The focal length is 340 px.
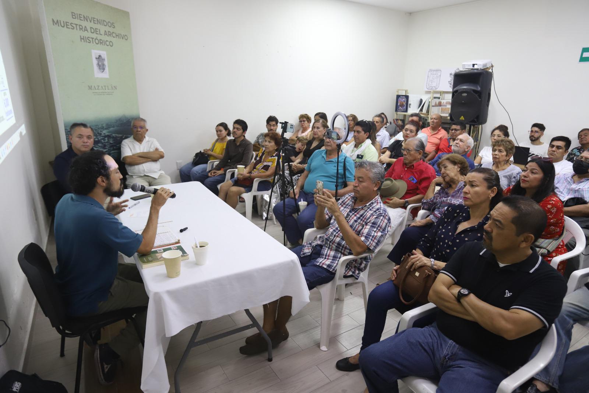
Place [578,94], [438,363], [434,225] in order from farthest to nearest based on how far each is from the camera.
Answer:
[578,94] > [434,225] > [438,363]

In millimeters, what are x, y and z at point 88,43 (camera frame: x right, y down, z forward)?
(-2174, -1614, 3635)

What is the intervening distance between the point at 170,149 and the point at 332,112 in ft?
9.96

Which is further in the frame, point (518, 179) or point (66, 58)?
point (66, 58)

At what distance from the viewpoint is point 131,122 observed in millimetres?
4250

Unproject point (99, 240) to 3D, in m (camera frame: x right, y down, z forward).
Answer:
(-0.89, 0.20, 1.56)

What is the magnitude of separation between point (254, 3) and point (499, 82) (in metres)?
4.12

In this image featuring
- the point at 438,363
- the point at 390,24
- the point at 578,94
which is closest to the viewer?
the point at 438,363

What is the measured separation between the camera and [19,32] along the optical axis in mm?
3738

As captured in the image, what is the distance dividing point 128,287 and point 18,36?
3502 millimetres

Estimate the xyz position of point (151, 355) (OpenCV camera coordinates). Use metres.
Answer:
(-0.59, 0.66, 1.42)

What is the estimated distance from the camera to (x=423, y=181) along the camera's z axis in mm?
3154

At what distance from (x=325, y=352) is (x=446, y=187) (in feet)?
5.15

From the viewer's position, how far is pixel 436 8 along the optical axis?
6.41m

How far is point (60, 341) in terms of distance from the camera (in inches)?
82.6

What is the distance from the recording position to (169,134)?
16.4 feet

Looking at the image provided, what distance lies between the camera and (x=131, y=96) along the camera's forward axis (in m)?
4.25

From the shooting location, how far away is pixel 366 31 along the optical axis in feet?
21.3

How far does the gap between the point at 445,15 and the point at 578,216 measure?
16.0ft

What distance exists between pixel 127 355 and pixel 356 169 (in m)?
1.79

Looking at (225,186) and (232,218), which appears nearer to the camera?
(232,218)

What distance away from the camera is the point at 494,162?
3.34 metres

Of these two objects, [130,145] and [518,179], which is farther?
[130,145]
